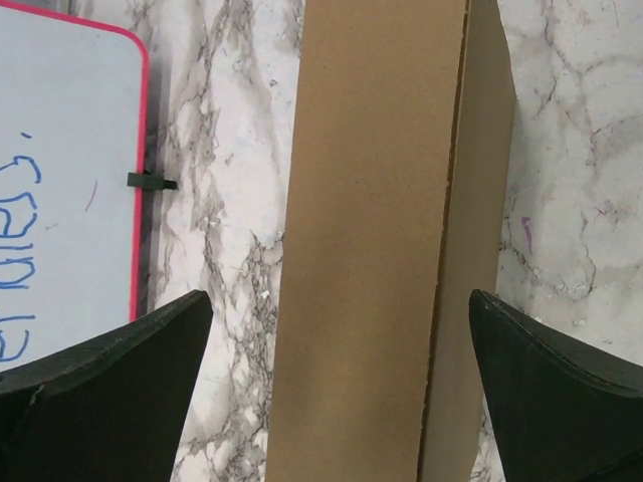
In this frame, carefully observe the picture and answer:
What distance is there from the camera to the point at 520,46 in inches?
11.45

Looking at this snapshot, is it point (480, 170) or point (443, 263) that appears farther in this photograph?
point (480, 170)

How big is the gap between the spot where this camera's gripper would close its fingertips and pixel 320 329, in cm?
1.3

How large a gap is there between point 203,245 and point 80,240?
10.6cm

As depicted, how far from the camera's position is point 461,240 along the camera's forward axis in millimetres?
158

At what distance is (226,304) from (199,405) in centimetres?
10.4

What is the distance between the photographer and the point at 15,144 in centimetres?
38.8

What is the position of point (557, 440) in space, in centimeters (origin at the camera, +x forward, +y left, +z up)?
(8.2, -4.7, -4.0)

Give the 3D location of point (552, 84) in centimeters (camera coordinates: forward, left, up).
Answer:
(28.1, -15.6, 10.6)

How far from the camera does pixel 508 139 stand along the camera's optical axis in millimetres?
281

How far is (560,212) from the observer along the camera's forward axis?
0.28 meters

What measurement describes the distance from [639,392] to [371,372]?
0.09m

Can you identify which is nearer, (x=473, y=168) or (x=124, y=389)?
(x=124, y=389)

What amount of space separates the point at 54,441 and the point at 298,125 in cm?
11.8

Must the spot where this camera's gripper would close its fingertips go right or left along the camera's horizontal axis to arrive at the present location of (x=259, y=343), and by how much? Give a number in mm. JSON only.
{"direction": "left", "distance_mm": 60}

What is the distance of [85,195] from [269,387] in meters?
0.24

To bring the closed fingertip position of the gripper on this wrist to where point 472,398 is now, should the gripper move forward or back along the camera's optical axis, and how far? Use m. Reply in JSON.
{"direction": "forward", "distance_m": 0.088}

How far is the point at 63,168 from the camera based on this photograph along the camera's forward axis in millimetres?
401

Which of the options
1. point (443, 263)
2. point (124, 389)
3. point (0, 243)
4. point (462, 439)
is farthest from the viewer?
point (0, 243)

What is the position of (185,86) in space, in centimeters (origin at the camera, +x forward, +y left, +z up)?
(43.4, 13.0, 14.9)

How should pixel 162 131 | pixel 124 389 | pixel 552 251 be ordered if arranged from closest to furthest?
pixel 124 389, pixel 552 251, pixel 162 131

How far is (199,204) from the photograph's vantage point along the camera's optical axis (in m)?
0.42

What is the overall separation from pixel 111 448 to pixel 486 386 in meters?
0.10

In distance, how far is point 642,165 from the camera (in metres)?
0.26

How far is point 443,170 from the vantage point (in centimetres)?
13.5

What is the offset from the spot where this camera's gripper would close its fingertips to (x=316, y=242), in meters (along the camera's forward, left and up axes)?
(0.006, 0.007, 0.020)

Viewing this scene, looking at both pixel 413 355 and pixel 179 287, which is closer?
pixel 413 355
